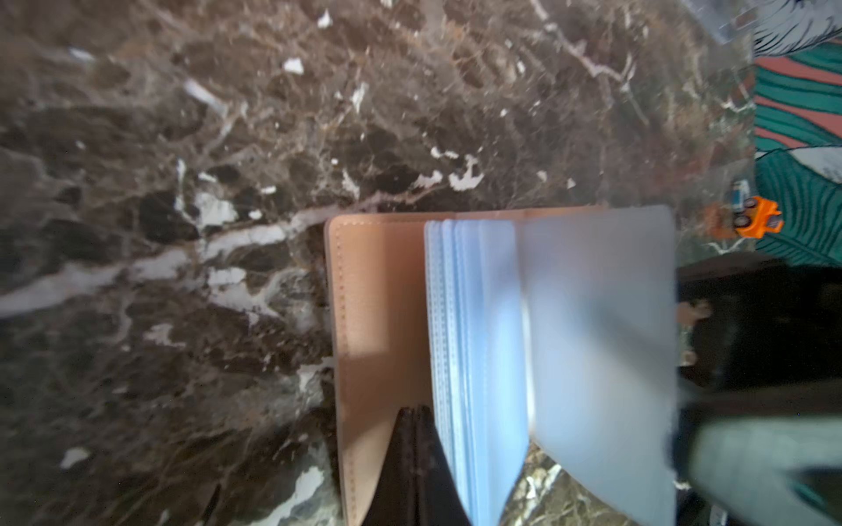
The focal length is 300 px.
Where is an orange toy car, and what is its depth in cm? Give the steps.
Position in the image: (758, 220)
Edges: (753, 197), (761, 237)
Size in pixels = √((761 - 753)² + (237 - 197)²) = 41 px
Physical size ≈ 4.7 cm
Depth = focal length · physical size / size in pixels = 300 · 4.7 / 41 = 34.4 cm
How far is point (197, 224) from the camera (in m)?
0.08
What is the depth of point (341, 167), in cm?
10.5
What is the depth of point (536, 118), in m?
0.16
